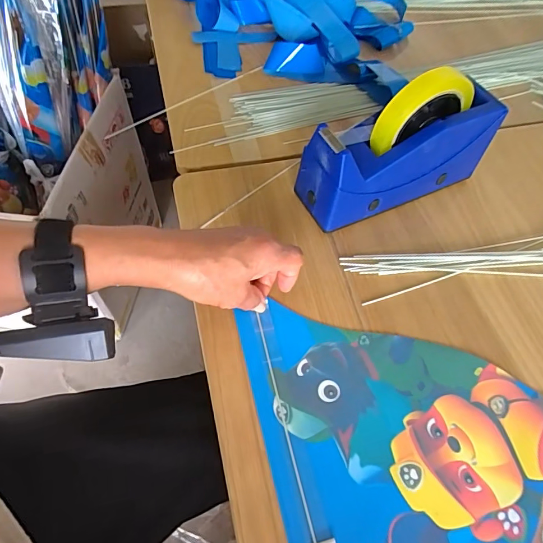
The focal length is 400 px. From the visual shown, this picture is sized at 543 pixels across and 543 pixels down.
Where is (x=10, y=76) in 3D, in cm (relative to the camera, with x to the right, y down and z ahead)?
(-38.7, -28.9, 59.8)

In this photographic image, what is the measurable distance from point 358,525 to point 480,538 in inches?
3.45

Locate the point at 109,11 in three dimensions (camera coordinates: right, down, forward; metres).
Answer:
(-0.403, -0.646, 1.002)

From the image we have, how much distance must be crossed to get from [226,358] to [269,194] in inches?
7.55

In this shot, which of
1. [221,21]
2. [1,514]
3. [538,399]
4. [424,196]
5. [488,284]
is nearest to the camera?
[1,514]

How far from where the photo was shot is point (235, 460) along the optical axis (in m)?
0.306

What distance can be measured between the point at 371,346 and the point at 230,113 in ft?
1.121

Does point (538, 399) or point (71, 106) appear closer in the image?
point (538, 399)

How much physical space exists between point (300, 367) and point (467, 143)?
0.931ft

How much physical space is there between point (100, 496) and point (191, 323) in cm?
61.3

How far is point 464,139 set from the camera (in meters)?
0.403

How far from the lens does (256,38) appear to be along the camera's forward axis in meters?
0.618

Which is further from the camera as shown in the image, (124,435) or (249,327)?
(249,327)

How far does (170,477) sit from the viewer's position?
31.4 cm

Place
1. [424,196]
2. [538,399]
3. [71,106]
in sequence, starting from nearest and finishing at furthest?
[538,399], [424,196], [71,106]

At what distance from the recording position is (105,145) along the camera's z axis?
67.3 centimetres

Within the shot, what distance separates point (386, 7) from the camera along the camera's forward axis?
66.8cm

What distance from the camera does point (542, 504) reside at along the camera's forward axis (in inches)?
11.85

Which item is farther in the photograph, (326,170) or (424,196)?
(424,196)

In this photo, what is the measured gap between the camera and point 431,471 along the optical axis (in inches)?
12.13

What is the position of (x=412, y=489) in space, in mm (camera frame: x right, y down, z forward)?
(105, 162, 300)

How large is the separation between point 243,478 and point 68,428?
13.7 cm

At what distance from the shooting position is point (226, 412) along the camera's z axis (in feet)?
1.065
